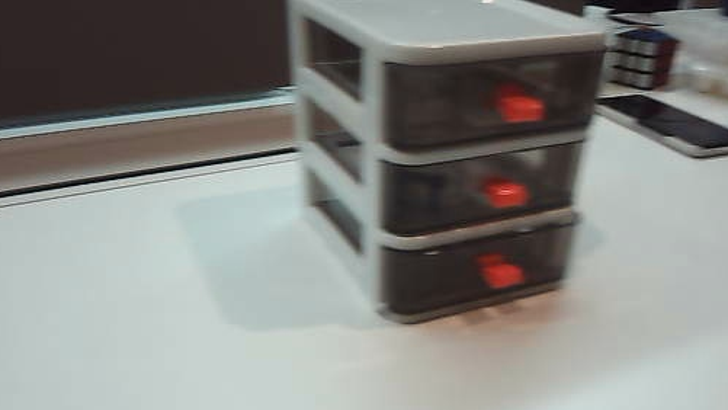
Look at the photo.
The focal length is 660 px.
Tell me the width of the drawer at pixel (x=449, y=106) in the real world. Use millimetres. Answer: 38 millimetres
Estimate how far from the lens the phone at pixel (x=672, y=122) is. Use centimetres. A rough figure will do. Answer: 69 centimetres
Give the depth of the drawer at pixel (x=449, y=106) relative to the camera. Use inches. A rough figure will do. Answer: 13 inches
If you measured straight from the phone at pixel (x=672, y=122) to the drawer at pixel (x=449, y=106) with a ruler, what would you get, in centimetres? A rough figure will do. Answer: 46 centimetres
